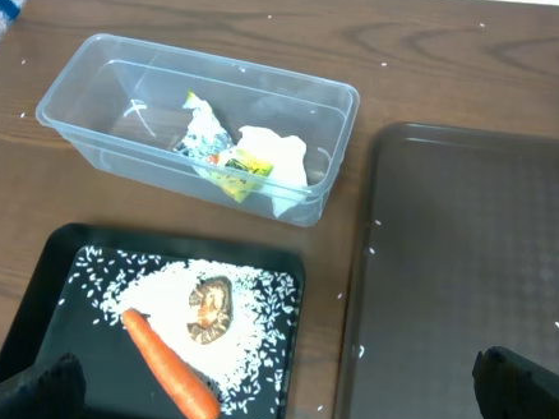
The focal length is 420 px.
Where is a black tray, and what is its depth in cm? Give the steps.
Pixel: (130, 410)
Edges: (16, 319), (293, 358)
Apparent size = sqrt((293 - 16)^2 + (358 - 319)^2) = 280 px
Real size: about 27.0 cm
Distance = focal length * real size / apparent size = 420 * 27.0 / 280 = 40.5 cm
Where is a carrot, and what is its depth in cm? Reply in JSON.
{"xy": [188, 390], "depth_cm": 36.5}
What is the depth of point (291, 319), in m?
0.410
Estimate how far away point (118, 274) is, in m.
0.442
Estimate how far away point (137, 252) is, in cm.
45.2
